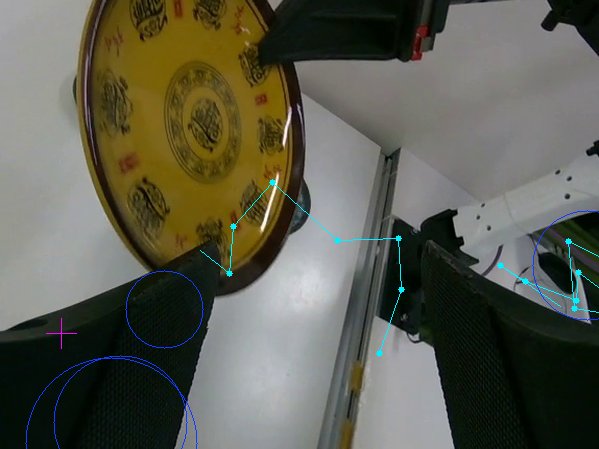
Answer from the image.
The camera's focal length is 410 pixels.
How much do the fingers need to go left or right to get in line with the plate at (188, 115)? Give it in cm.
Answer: 5.9 to the left
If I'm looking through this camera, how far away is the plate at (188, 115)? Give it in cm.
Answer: 18.1
